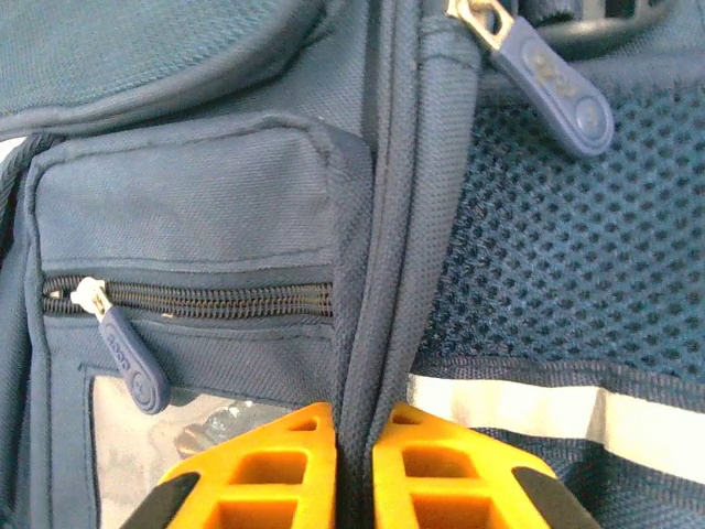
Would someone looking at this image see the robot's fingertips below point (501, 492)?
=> No.
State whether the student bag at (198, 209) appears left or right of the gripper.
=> Left.
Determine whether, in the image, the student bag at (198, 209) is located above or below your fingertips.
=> Above.
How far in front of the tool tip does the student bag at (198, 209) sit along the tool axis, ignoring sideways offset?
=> Around 33 millimetres.
